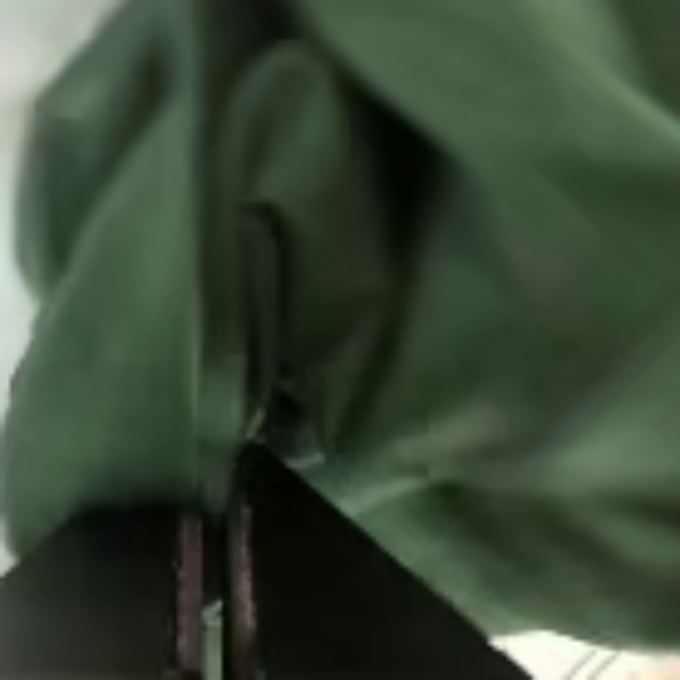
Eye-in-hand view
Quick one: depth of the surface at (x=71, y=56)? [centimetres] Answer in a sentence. The camera sees the surface at (x=71, y=56) at a depth of 19.1 cm.
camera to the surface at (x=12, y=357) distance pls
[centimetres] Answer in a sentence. In this image, the depth of the surface at (x=12, y=357) is roughly 21.2 cm.
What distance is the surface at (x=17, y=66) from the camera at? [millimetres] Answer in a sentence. In this image, the depth of the surface at (x=17, y=66) is roughly 184 mm.
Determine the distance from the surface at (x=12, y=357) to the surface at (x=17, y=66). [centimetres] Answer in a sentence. The 3D distance between the surface at (x=12, y=357) and the surface at (x=17, y=66) comes to 5.5 cm.
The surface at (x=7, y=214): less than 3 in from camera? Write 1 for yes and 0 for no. 0
